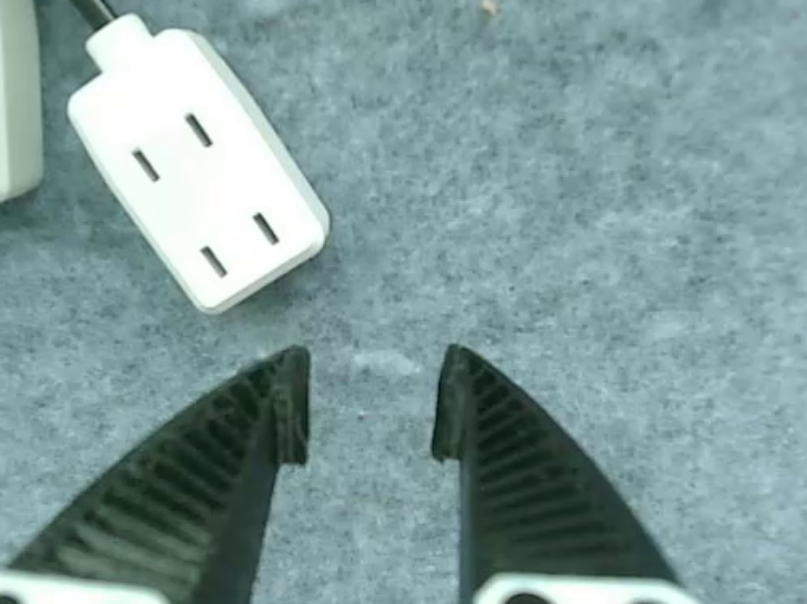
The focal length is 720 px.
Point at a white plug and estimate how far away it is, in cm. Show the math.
Position in the image: (182, 145)
Edge pixels: (105, 28), (272, 279)
Size in pixels = √((272 - 105)² + (279 - 28)²) = 301 px
Real size ≈ 5.6 cm
Depth = focal length · real size / size in pixels = 720 · 5.6 / 301 = 13.4 cm
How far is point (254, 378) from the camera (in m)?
0.119
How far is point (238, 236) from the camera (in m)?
0.136
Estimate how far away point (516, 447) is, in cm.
10.2
